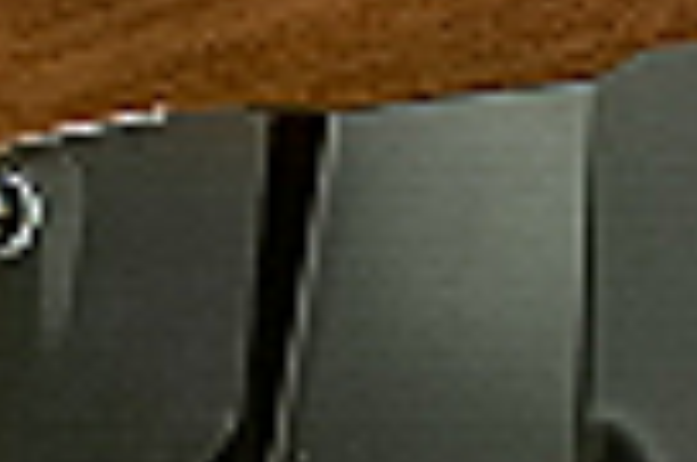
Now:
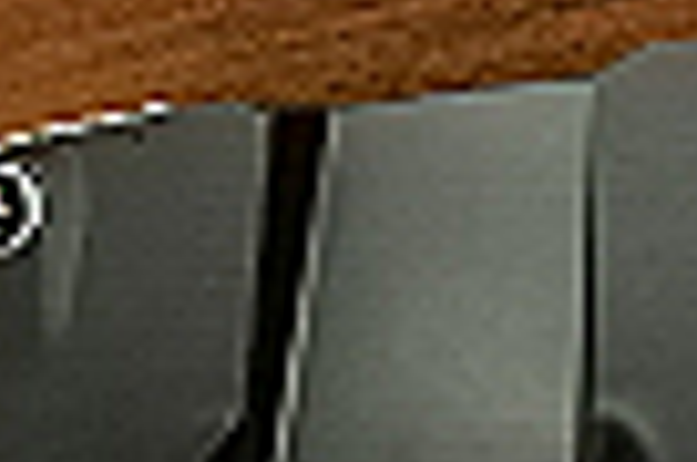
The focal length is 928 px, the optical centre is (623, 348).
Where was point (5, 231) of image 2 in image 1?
on the gripper
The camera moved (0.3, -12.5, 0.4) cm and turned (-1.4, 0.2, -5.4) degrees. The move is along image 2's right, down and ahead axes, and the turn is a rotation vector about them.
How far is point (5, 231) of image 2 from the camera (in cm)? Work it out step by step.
In image 1: it moves with the camera, so can't triangulate
Depth by eye ≈ 54.8 cm
